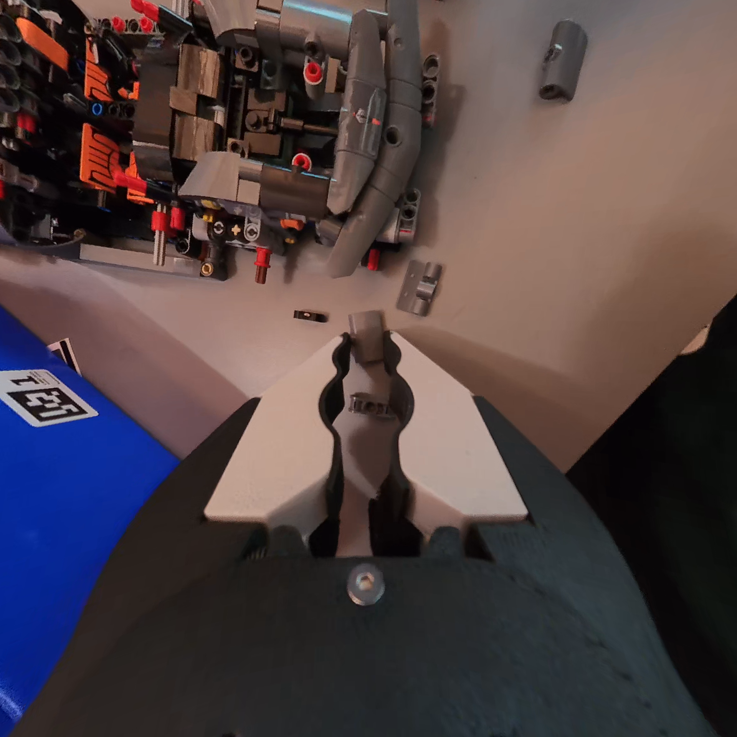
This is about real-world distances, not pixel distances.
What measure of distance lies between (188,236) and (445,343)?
13.3cm

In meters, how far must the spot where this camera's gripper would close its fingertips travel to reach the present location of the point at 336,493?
0.089

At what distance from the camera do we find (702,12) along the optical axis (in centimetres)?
12.2

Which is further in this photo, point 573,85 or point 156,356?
point 156,356

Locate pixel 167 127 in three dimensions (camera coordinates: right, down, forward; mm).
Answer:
(-77, -92, 118)

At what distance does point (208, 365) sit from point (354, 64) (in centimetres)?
14.8

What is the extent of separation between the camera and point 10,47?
113 mm

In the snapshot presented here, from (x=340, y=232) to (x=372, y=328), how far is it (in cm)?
4.7

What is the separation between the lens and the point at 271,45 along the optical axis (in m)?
0.111

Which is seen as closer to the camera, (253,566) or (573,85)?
(253,566)

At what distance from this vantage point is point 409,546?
0.159m

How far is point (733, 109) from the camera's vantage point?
4.85 inches

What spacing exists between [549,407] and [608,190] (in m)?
0.097

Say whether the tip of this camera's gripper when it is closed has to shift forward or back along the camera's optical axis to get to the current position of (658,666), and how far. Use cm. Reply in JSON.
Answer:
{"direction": "back", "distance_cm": 10.8}

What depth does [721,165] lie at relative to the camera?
0.125 meters

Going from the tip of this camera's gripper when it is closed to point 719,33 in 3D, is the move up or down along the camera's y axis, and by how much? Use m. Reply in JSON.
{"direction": "up", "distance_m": 0.116}

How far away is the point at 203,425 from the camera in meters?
0.175

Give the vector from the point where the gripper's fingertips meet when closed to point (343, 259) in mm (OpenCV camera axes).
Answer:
(-10, -26, -32)

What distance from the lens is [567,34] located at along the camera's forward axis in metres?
0.123

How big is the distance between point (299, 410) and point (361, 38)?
0.129 meters

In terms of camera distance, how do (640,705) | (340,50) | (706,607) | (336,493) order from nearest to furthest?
(640,705) → (336,493) → (340,50) → (706,607)

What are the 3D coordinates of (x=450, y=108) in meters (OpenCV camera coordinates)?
(0.037, -0.118, 0.141)

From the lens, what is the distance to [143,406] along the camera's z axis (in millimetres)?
180

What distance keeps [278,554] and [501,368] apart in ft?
0.409

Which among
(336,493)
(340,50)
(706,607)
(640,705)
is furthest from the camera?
(706,607)

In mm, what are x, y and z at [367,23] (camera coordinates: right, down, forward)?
(0, -119, 107)

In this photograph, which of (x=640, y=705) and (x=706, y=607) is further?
(x=706, y=607)
